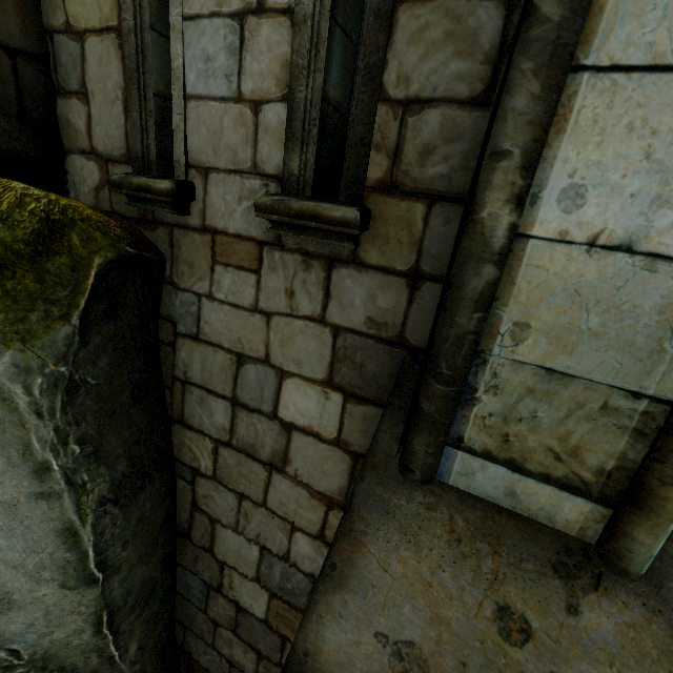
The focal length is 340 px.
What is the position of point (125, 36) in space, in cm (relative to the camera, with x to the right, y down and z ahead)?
(-101, -144, 162)

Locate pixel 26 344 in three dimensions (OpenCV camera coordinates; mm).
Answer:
(-1256, 32, 1365)

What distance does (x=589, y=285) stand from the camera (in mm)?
750

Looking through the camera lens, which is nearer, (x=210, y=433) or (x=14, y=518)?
(x=14, y=518)

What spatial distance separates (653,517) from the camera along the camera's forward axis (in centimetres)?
79

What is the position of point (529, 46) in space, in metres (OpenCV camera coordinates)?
(0.38, -0.57, 0.67)

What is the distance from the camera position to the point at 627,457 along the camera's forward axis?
810mm

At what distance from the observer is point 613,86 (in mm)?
649

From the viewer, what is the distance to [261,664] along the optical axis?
230cm

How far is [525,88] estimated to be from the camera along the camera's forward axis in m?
0.68

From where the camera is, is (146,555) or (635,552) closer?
(635,552)

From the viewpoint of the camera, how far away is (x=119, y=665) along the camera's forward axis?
83.7 inches

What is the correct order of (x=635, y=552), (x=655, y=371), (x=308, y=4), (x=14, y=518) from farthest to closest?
(x=14, y=518) > (x=308, y=4) > (x=635, y=552) > (x=655, y=371)

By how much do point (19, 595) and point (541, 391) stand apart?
7.98 ft

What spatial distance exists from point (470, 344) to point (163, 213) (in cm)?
175

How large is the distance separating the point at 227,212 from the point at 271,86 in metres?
0.57

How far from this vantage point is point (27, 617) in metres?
1.67

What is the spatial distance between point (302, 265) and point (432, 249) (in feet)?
1.95

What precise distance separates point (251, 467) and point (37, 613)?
3.97ft

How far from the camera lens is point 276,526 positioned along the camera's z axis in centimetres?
199

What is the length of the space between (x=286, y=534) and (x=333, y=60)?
7.79ft

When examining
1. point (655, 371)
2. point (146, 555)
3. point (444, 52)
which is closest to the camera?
point (655, 371)

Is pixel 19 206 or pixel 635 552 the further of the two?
pixel 19 206
